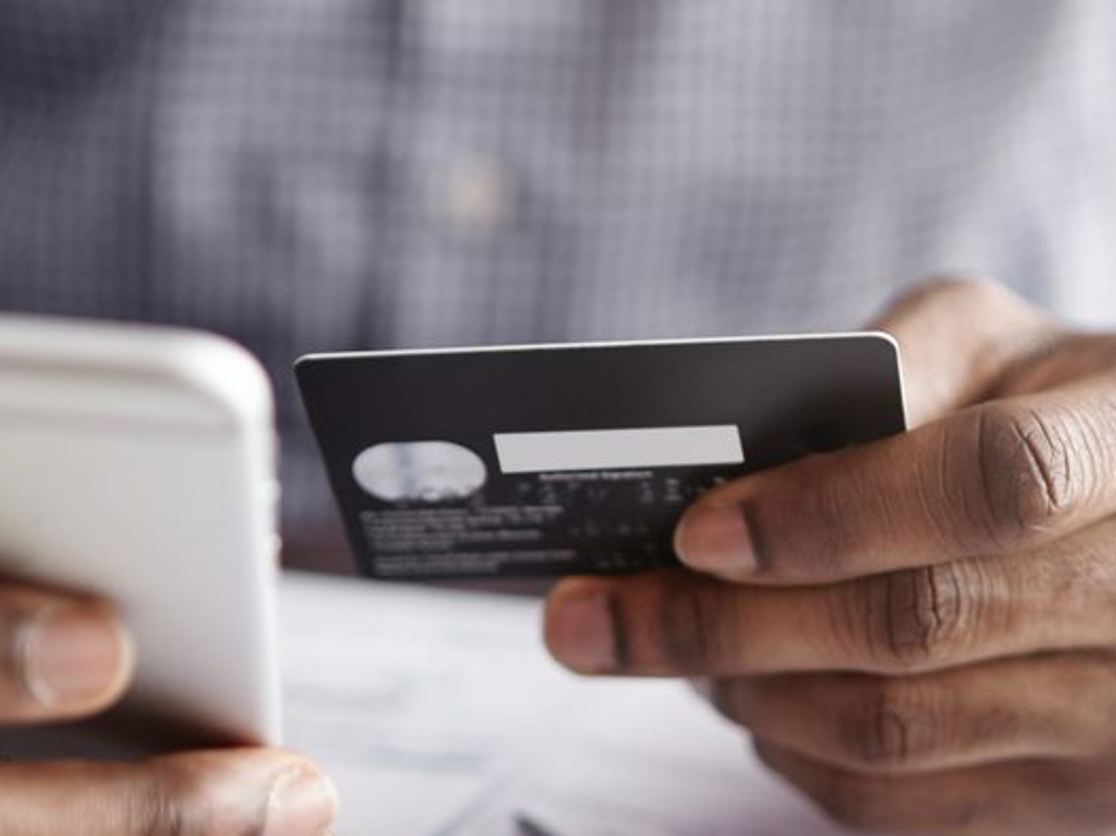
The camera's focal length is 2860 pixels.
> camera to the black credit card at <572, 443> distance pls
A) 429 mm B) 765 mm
A) 429 mm
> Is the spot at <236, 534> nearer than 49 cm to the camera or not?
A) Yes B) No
A) Yes
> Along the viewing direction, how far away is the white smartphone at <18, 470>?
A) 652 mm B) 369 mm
B) 369 mm
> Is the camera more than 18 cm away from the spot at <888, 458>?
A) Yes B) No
A) Yes
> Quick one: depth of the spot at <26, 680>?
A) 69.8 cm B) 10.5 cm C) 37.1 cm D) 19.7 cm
C) 37.1 cm
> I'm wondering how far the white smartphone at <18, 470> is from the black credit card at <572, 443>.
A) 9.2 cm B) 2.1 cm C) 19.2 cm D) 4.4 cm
A) 9.2 cm
